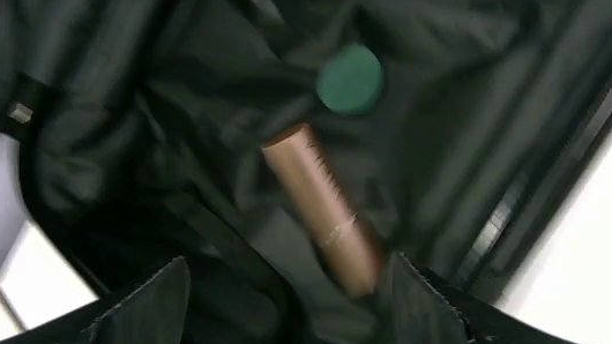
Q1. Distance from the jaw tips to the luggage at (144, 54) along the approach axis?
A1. ~277 millimeters

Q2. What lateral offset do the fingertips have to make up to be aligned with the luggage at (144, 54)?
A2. left 134 millimeters

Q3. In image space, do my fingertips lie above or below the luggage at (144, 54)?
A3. below

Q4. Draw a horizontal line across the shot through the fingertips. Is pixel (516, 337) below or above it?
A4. below

